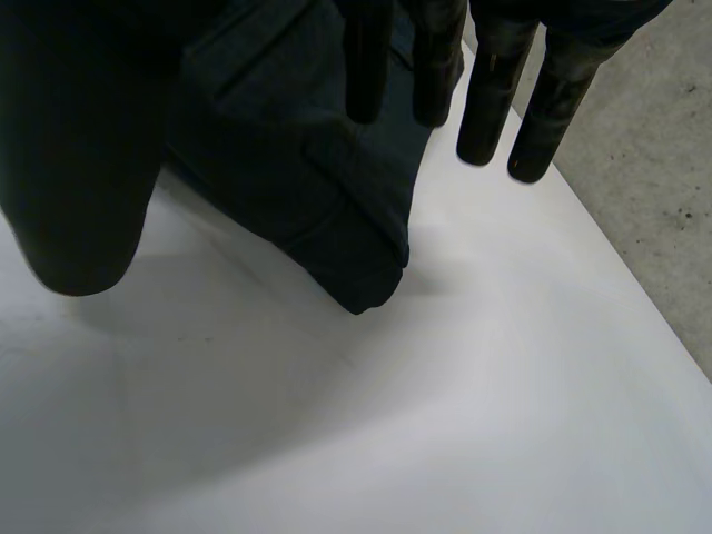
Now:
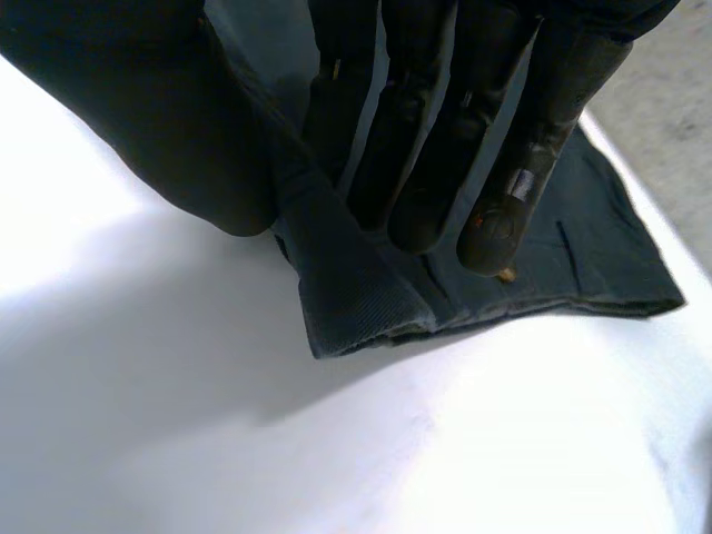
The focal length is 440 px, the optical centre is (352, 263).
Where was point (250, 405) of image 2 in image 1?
out of view
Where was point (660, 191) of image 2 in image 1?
[657, 286]
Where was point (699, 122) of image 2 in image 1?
[699, 210]
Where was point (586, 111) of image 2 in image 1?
[573, 192]
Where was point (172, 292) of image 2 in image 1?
out of view
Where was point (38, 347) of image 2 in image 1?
out of view
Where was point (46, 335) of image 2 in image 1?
out of view
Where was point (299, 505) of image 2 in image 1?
out of view
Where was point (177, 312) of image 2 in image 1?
out of view
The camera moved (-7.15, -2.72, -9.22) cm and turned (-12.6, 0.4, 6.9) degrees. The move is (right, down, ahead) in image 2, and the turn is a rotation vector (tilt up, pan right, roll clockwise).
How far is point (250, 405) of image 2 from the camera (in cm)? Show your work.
In image 1: out of view, so can't triangulate
Depth by eye: about 15.3 cm
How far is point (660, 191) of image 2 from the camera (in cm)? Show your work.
In image 1: (657, 286)
Lens distortion: small
Corrected for the turn = (657, 286) rotated by (12.6, -0.4, -6.9) degrees = (654, 151)
Shift in y = 151 - 191 = -40 px
Pixels from centre = 151 - 263 = -112 px
Depth = (focal length * move down - pixels from centre * move ahead) / shift = (440 * (-2.72) - (-112) * (-9.22)) / (-40) = (-1196.8 - 1032.64) / (-40) = -2229.44 / (-40) = 55.7 cm
